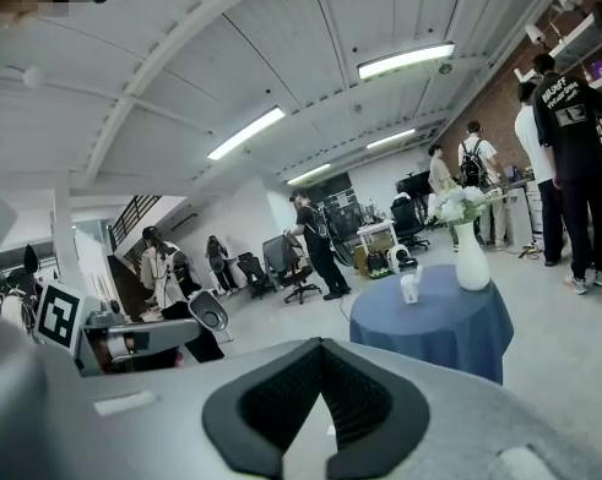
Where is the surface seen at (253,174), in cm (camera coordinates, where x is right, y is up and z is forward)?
(-119.9, 163.1, 450.7)

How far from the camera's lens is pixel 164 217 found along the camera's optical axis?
4.27m

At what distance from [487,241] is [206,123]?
168.38 inches

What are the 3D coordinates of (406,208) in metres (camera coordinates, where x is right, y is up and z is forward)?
(2.141, 0.671, 3.430)

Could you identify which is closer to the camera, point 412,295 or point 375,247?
point 412,295

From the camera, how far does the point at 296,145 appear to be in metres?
3.77

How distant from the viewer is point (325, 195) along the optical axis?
210.47 inches

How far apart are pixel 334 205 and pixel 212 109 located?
12.509ft

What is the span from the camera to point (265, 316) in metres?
2.78

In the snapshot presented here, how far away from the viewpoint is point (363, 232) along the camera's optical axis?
2805 millimetres

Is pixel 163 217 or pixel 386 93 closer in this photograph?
pixel 386 93

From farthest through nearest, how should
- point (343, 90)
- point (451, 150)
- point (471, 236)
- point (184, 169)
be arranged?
point (451, 150)
point (184, 169)
point (343, 90)
point (471, 236)

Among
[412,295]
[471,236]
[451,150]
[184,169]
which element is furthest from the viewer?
[451,150]

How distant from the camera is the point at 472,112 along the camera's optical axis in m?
2.40

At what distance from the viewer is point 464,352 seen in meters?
0.29

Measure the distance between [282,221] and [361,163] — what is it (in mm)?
2793

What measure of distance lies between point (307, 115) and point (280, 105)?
1.578 ft

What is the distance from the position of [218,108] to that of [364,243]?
2820 mm

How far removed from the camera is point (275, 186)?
191.36 inches

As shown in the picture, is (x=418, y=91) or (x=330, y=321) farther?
(x=418, y=91)

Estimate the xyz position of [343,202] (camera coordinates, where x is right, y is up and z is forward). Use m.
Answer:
(1.191, 1.063, 5.086)

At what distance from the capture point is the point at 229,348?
207.2cm

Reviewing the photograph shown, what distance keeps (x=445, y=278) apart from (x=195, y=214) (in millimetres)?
5801
